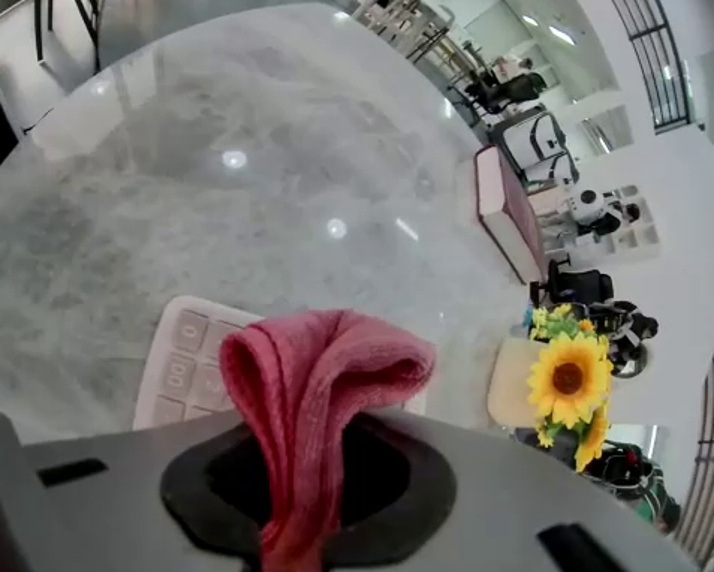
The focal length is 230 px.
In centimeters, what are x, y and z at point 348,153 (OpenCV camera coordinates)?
(-0.5, -11.7, 18.3)

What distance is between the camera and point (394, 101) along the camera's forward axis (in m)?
0.248

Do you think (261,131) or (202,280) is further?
(261,131)

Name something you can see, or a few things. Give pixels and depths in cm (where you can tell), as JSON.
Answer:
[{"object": "pale pink calculator", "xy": [186, 361], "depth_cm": 8.5}, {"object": "red cloth", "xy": [313, 396]}, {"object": "round marble table", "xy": [139, 168], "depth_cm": 8.6}]

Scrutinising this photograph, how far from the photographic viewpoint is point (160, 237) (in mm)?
94

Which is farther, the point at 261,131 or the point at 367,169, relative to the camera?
the point at 367,169

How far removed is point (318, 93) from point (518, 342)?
40.6 centimetres

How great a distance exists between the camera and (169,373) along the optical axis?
0.262 feet

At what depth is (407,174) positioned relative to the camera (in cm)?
23.0

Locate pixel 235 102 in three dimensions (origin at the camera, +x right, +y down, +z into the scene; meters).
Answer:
(-0.085, -0.141, 0.126)

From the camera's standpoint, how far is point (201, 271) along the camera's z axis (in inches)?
4.18

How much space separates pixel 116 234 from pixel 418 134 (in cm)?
32.8

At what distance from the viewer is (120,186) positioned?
0.079 m

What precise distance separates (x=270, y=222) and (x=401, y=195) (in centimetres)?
13.9

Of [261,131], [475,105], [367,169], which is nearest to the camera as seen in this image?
[261,131]

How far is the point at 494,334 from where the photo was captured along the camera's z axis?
314 millimetres

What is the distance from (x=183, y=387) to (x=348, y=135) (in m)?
0.229

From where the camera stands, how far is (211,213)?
0.112 meters
